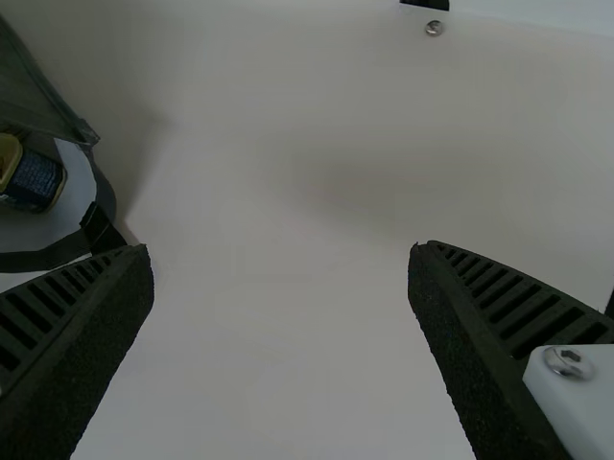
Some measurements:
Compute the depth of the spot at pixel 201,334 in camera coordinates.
I'd say 0.262 m.
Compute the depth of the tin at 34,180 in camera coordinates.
I'd say 0.312 m.
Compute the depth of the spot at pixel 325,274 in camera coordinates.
I'd say 0.252 m.
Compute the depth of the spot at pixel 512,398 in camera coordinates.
I'd say 0.060 m.
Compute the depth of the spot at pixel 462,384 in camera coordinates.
I'd say 0.078 m.
